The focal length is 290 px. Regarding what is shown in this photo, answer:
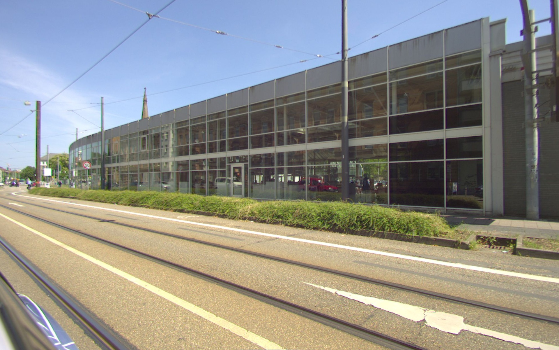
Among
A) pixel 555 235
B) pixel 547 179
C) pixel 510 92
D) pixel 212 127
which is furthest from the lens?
pixel 212 127

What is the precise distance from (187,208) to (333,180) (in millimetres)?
22019

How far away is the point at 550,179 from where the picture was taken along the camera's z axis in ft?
30.8

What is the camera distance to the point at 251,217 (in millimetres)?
10912

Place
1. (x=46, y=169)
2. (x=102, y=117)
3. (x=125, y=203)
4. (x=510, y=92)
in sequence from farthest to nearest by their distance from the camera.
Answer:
(x=46, y=169) → (x=102, y=117) → (x=125, y=203) → (x=510, y=92)

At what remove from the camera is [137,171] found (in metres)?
30.0

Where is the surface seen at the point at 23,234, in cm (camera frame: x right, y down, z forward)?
(-714, 167, 823)

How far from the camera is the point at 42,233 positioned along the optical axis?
332 inches

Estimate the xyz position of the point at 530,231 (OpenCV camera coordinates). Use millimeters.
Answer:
(6644, 1458, 7561)

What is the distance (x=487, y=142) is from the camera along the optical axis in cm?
1045

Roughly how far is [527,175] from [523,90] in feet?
9.25

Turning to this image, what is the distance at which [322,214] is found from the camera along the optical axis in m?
9.01

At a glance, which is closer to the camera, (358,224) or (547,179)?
(358,224)

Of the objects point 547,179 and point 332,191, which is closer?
point 547,179

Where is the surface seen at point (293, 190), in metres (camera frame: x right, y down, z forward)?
(1.14, 0.95, 17.68)

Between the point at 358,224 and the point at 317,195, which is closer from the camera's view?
the point at 358,224

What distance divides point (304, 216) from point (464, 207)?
251 inches

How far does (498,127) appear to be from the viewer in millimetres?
10183

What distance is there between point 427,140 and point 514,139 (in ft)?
8.84

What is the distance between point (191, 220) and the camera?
11.2m

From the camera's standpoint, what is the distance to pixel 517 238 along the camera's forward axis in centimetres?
664

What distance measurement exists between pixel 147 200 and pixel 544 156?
1782 centimetres

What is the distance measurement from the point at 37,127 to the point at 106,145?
17390 mm
